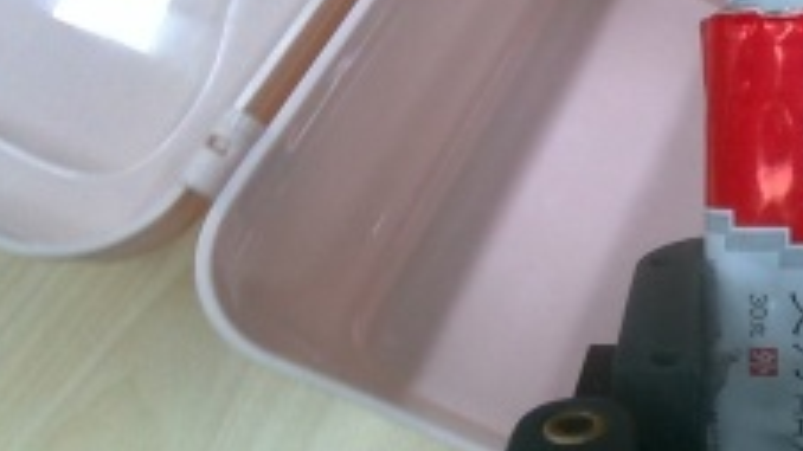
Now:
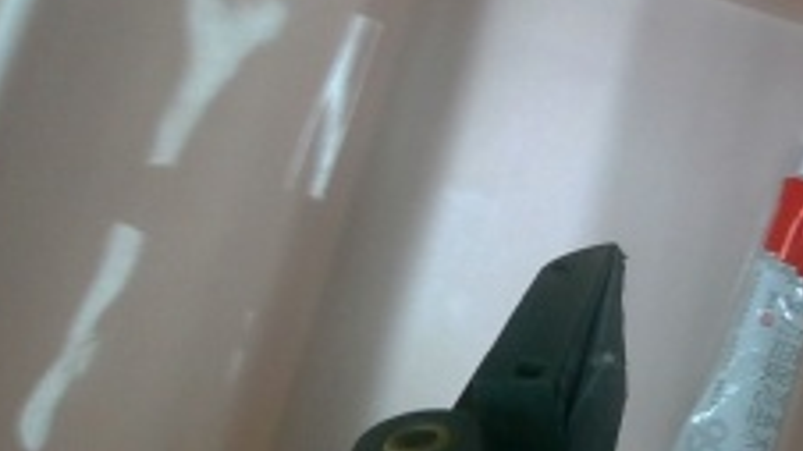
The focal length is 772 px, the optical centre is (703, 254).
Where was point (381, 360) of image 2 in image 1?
[490, 223]
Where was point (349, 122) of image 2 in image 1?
[506, 59]
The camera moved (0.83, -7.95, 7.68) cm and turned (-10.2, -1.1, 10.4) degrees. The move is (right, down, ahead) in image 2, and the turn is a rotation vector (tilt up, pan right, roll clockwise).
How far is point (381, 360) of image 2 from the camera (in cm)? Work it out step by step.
In image 1: (490, 223)
Lens distortion: small
Without the rotation = (490, 223) rotated by (10.2, 1.1, -10.4) degrees = (487, 123)
Parallax in y = 123 - 360 = -237 px
Pixels from centre = 123 - 254 = -131 px
Depth = (focal length * move down - pixels from centre * move ahead) / parallax = (772 * (-7.95) - (-131) * 7.68) / (-237) = (-6137.4 - (-1006.08)) / (-237) = -5131.32 / (-237) = 21.7 cm
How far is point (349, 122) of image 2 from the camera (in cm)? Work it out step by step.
In image 1: (506, 59)
Lens distortion: small
Without the rotation = (506, 59) rotated by (10.2, 1.1, -10.4) degrees = (464, -53)
Parallax in y = -53 - 122 = -175 px
Pixels from centre = -53 - 254 = -307 px
Depth = (focal length * move down - pixels from centre * move ahead) / parallax = (772 * (-7.95) - (-307) * 7.68) / (-175) = (-6137.4 - (-2357.76)) / (-175) = -3779.64 / (-175) = 21.6 cm
